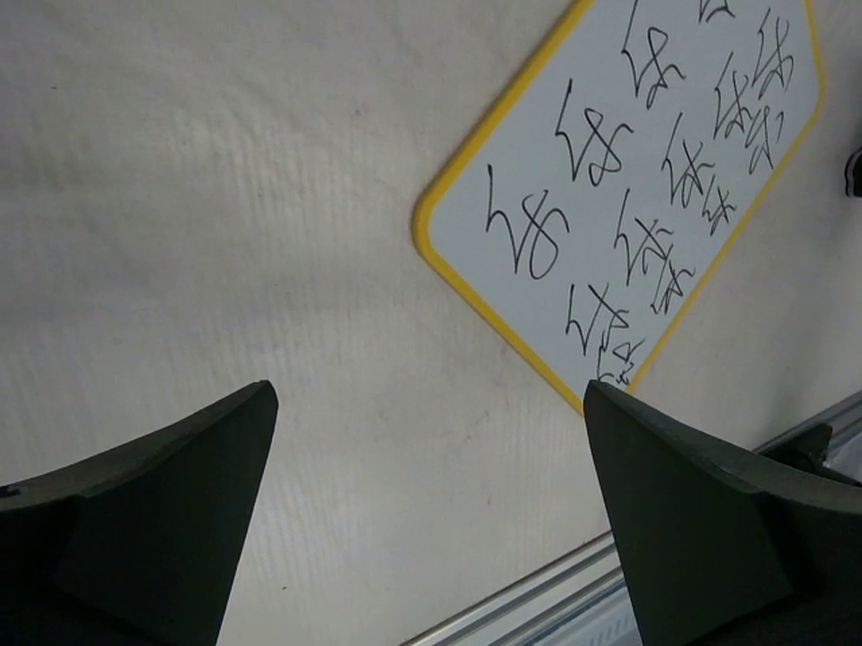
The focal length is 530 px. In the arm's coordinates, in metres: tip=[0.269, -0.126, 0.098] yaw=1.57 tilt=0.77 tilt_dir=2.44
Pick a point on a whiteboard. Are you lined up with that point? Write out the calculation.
Whiteboard: pixel (590, 205)
Spot straight below the gripper: (317, 314)
Gap right in the picture: about 0.157 m
Gap up in the picture: about 0.037 m
Picture right, in the arm's axes = (cos(yaw), sin(yaw)) = (cos(1.57), sin(1.57)) = (0.001, 1.000)
Picture up, in the arm's axes = (-sin(yaw), cos(yaw)) = (-1.000, 0.001)
Move = gap right * picture right + gap up * picture up = 0.157 * (0.001, 1.000) + 0.037 * (-1.000, 0.001) = (-0.037, 0.157) m
Target = tip + move = (0.269, -0.126) + (-0.037, 0.157) = (0.232, 0.031) m
Length of the move = sqrt((-0.037)^2 + 0.157^2) = 0.161 m
Lined up (within 0.02 m)? 0.161 >= 0.02, so no
